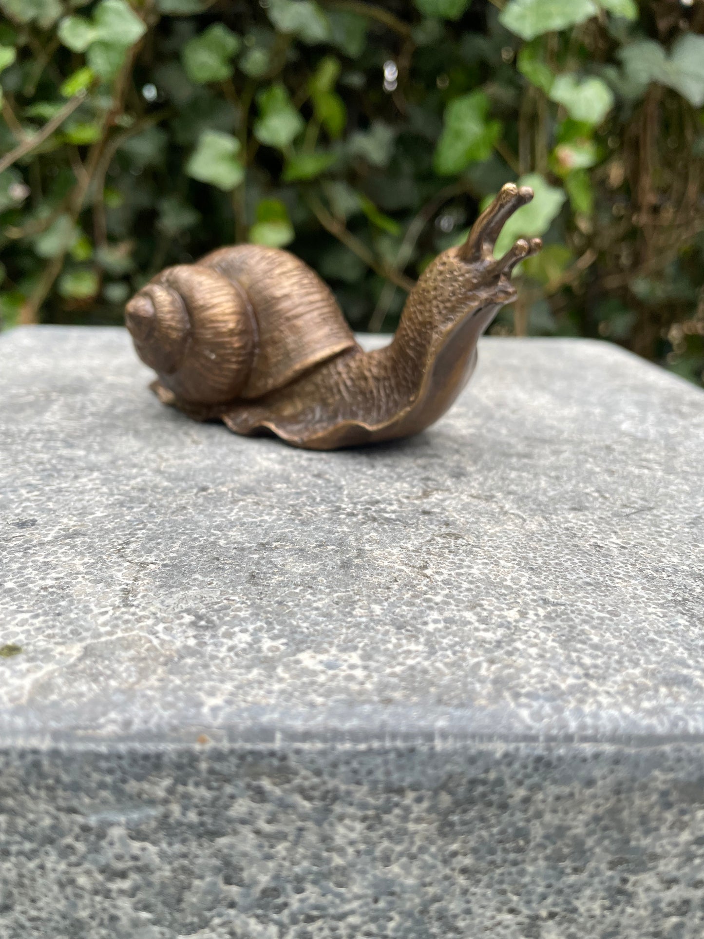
<question>Depth estimate for the ivy leaf near (466, 134), please. [mm] Digits only.</question>
<answer>604</answer>
